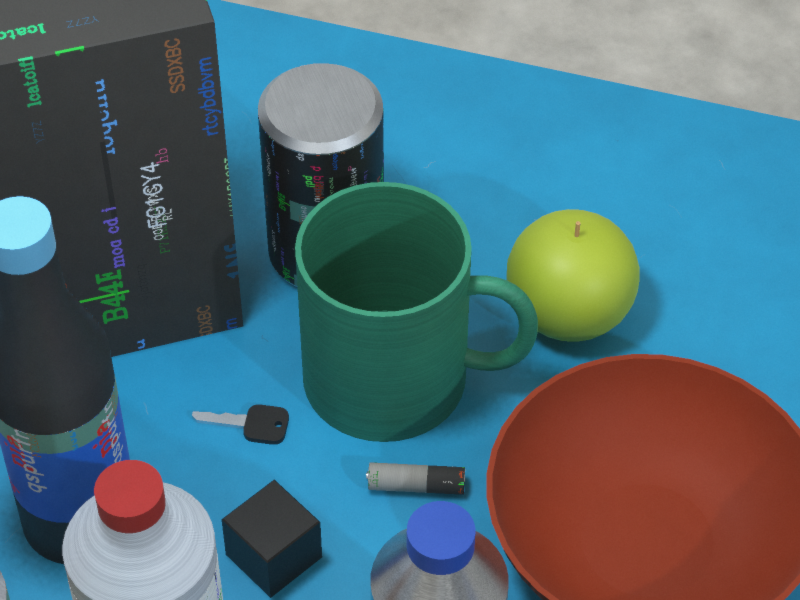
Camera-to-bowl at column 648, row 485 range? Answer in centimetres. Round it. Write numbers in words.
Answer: One hundred eight centimetres.
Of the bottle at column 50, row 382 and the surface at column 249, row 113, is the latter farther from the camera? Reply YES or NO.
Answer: YES.
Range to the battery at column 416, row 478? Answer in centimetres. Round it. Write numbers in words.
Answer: One hundred seven centimetres.
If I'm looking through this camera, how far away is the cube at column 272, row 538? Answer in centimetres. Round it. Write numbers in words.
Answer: One hundred two centimetres.
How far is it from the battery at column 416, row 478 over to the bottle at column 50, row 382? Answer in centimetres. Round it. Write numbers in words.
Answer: Twenty-two centimetres.
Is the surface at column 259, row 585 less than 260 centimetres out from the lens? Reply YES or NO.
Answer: YES.
